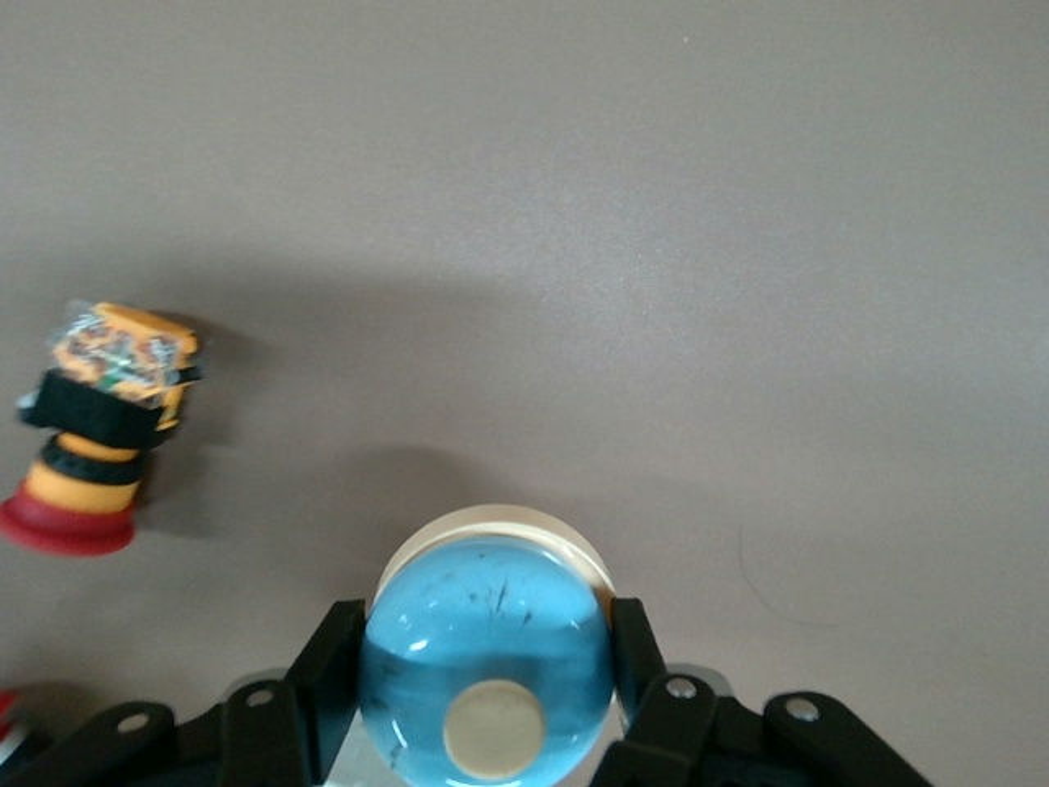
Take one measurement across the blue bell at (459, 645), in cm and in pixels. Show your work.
Physical span ~ 5.4 cm
Endpoints: (361, 645), (612, 645)
Apparent span = 612 - 361 = 251 px
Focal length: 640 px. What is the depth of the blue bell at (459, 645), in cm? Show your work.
Distance = focal length * physical span / apparent span = 640 * 5.4 / 251 = 13.8 cm
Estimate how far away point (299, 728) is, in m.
0.103
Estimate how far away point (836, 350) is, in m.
0.244
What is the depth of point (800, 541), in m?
0.256
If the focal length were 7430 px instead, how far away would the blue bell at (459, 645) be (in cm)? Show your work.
Distance = focal length * physical span / apparent span = 7430 * 5.4 / 251 = 159.8 cm
